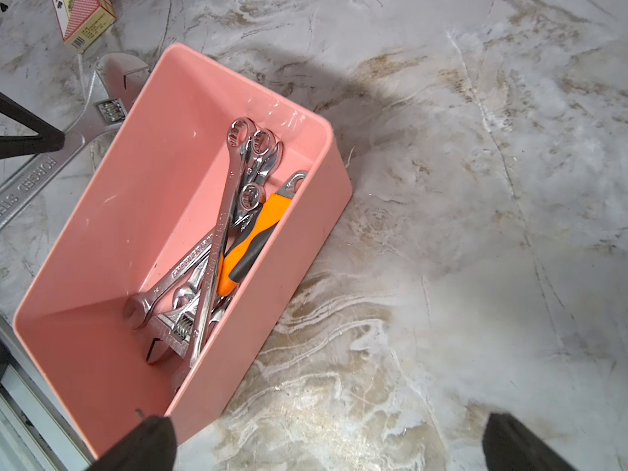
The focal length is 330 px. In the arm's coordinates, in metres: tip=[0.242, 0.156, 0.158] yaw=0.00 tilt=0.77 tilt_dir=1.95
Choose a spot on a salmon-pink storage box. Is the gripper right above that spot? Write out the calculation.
Salmon-pink storage box: at (150, 203)
Where the gripper would land: (404, 372)
Error right in the image: about -0.203 m
Error up in the image: about 0.124 m
Image right, in the arm's axes = (cos(yaw), sin(yaw)) = (cos(0.00), sin(0.00)) = (1.000, 0.000)
Image up, in the arm's axes = (-sin(yaw), cos(yaw)) = (0.000, 1.000)
Move = error right * image right + error up * image up = -0.203 * (1.000, 0.000) + 0.124 * (0.000, 1.000) = (-0.203, 0.124) m
New position = tip + move = (0.242, 0.156) + (-0.203, 0.124) = (0.039, 0.280) m
Distance to move = sqrt((-0.203)^2 + 0.124^2) = 0.238 m
Lined up (within 0.02 m)? 0.238 >= 0.02, so no
